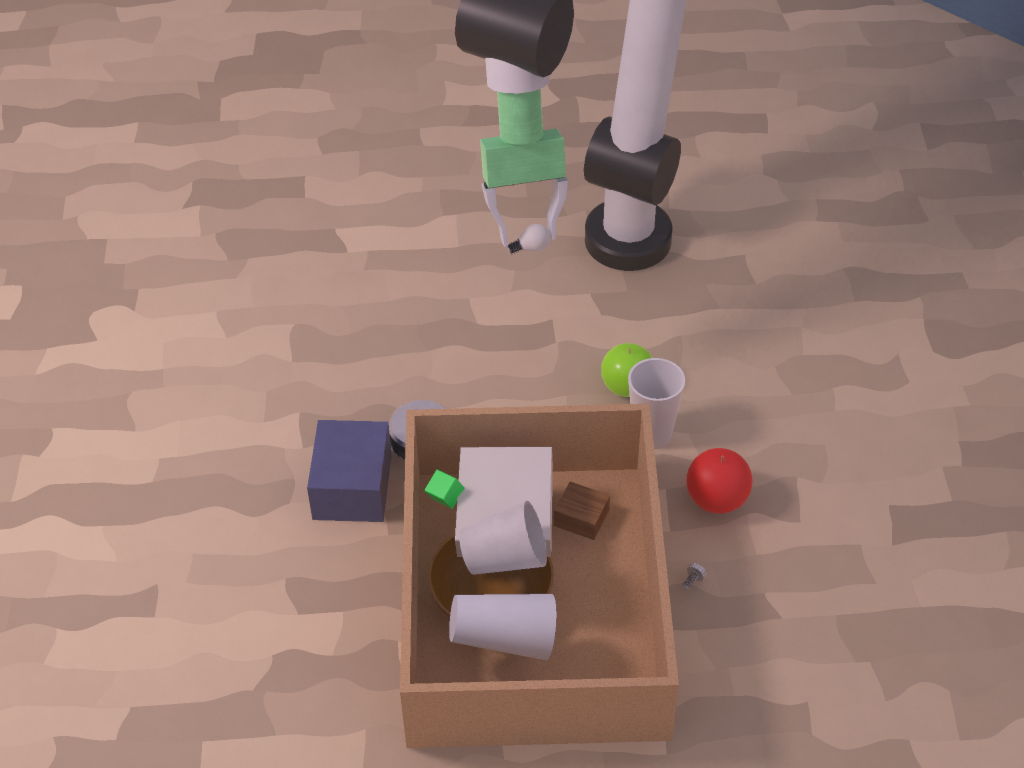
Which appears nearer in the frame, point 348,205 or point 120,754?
point 120,754

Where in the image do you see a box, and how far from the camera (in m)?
(504, 485), 2.017 m

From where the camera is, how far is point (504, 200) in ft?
8.169

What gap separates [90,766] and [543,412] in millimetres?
670

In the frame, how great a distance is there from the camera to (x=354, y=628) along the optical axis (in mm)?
1994

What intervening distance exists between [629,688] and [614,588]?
0.236 m

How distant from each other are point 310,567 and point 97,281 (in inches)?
23.84

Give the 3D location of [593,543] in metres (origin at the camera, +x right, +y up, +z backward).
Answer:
(0.101, -0.197, -2.069)

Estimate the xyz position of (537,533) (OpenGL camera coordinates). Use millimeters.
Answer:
(30, -175, -1963)

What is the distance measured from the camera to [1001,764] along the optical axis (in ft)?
6.124

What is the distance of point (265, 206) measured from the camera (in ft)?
8.159

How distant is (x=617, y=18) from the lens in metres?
2.783

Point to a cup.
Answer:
[659,393]

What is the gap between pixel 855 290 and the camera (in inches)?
92.85

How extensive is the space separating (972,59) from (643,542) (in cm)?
112.0

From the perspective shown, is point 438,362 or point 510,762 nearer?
point 510,762

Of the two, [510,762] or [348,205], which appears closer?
[510,762]

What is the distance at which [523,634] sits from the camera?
73.57 inches

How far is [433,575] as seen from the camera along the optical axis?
1993 mm
